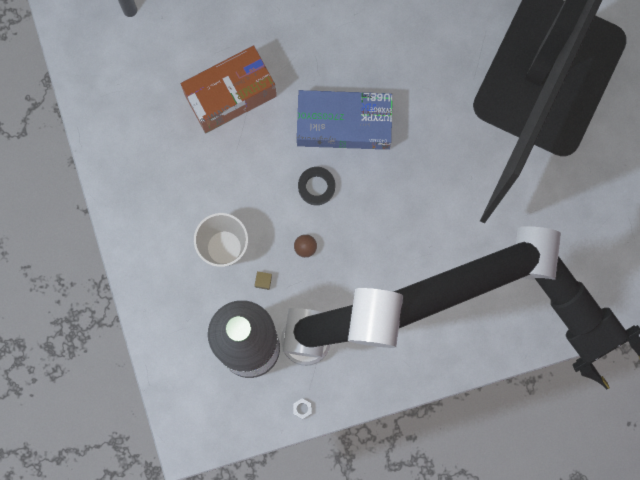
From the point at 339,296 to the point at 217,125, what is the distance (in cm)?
31.1

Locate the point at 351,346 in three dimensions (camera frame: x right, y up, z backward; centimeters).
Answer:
(4.6, -15.5, -204.9)

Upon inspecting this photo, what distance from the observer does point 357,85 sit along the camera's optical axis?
2108mm

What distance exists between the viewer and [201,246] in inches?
79.62

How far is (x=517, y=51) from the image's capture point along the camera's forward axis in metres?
2.106

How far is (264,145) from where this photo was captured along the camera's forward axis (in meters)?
2.094

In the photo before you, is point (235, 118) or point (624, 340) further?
point (235, 118)

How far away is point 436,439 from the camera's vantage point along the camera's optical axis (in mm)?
2816

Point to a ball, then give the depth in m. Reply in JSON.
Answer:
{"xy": [305, 246], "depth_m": 2.036}

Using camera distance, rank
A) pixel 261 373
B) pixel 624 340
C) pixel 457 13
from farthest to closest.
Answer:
pixel 457 13
pixel 261 373
pixel 624 340

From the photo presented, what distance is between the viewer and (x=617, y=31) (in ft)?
6.927

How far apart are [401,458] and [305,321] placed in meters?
1.045

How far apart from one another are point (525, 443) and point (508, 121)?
940mm

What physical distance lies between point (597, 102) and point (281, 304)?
558mm

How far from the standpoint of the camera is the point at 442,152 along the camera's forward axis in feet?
6.866

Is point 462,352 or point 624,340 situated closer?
point 624,340

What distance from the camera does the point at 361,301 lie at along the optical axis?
5.147 ft

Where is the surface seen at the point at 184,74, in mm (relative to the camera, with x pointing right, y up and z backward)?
(-203, 248, -2110)

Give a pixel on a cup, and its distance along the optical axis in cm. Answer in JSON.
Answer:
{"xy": [220, 239], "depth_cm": 206.8}
